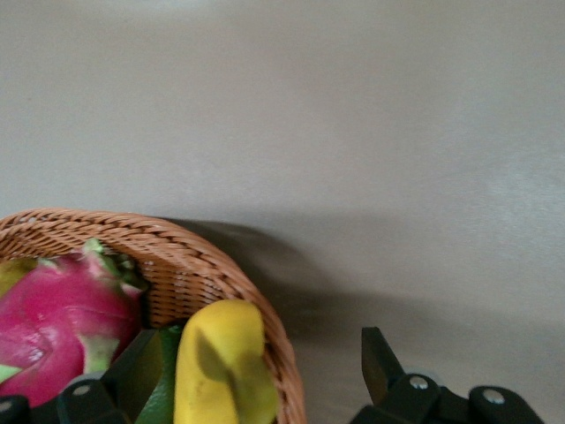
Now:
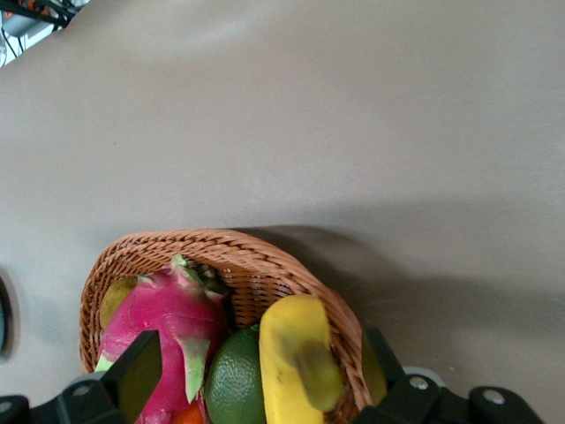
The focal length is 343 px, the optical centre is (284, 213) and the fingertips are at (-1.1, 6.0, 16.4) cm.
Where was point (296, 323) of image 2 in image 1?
[231, 332]
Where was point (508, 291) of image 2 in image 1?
[430, 314]
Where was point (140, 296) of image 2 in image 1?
[38, 282]
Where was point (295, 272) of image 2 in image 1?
[229, 274]
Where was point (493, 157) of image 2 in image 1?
[434, 186]
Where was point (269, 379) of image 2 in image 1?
[186, 389]
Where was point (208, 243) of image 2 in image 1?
[133, 230]
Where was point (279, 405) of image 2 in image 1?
[193, 418]
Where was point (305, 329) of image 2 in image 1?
[241, 340]
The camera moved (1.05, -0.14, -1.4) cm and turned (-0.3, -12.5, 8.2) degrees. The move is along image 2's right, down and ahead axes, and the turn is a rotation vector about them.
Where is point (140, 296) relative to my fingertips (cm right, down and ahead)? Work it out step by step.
Match in image 1: (38, 282)
Lens distortion: small
Without the rotation = (38, 282) rotated by (0.3, 12.5, -8.2) degrees = (148, 298)
Shift in x = 148 − 140 = 8 px, too small to triangulate
Depth by eye ≈ 26.9 cm
Right of the camera = (x − centre x) × depth ÷ focal length = (140 − 284) × 26.9 ÷ 343 = -11.3 cm
Down from the camera = (y − centre y) × depth ÷ focal length = (296 − 213) × 26.9 ÷ 343 = 6.5 cm
Offset = (right, down, depth) − fingertips = (-11.3, 6.5, 26.9) − (-1.1, 6.0, 16.4) = (-10.2, 0.5, 10.5) cm
Between the fingers? no
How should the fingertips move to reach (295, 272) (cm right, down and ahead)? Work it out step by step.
Match in image 1: (229, 274)
Lens distortion: small
Without the rotation = (229, 274) rotated by (0.3, 12.5, -8.2) degrees = (313, 273)
Shift in x = 313 − 295 = 18 px
Pixels from centre = 313 − 284 = 29 px
Depth = (focal length × move right − pixels from centre × move ahead) ÷ shift = (343 × 1.05 − 29 × (-1.4)) ÷ 18 = (360.15 − (-40.6)) ÷ 18 = 400.75 ÷ 18 = 22.3 cm
Right of the camera = (x − centre x) × depth ÷ focal length = (295 − 284) × 22.3 ÷ 343 = 0.7 cm
Down from the camera = (y − centre y) × depth ÷ focal length = (272 − 213) × 22.3 ÷ 343 = 3.8 cm
Offset = (right, down, depth) − fingertips = (0.7, 3.8, 22.3) − (-1.1, 6.0, 16.4) = (1.8, -2.2, 5.9) cm
Between the fingers? no
